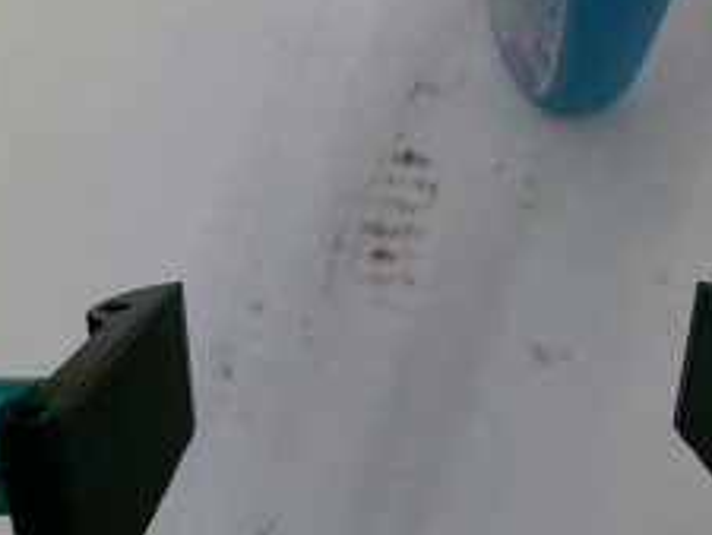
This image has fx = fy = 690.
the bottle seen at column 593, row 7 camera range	0.226 meters
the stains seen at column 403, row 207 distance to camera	0.304 meters
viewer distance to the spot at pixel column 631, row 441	0.270 meters
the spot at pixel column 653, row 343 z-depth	0.276 meters
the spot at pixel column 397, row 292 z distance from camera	0.297 meters
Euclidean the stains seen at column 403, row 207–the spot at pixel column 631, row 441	0.137 meters
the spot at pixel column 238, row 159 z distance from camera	0.322 meters
